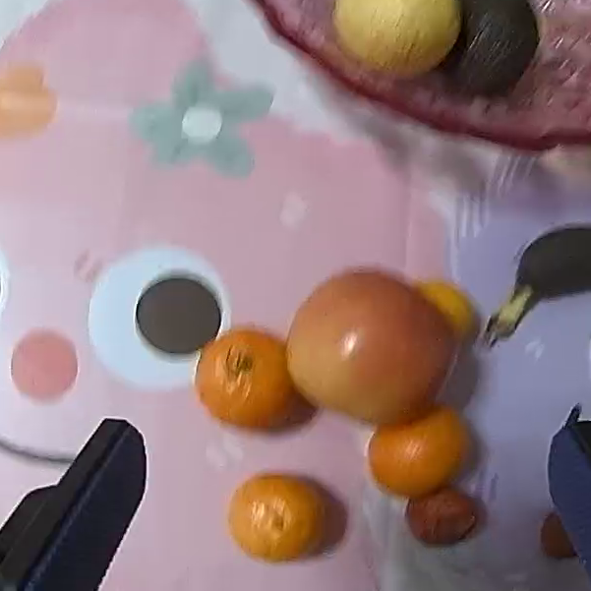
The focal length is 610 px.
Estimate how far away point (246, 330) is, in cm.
25.1
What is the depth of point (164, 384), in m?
0.265
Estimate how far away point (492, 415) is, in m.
0.293
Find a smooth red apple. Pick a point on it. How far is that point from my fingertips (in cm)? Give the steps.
Where the fingertips would meet: pixel (339, 428), depth ≈ 13.1 cm
Smooth red apple: pixel (371, 345), depth ≈ 22.1 cm
Ahead = object depth - fingertip depth = 22.1 - 13.1 = 9.0 cm
Right of the fingertips ≈ 1.2 cm
Down from the fingertips ≈ -0.7 cm
Distance = sqrt(ahead^2 + right^2 + down^2) = sqrt(9.0^2 + 1.2^2 + (-0.7)^2) = 9.1 cm
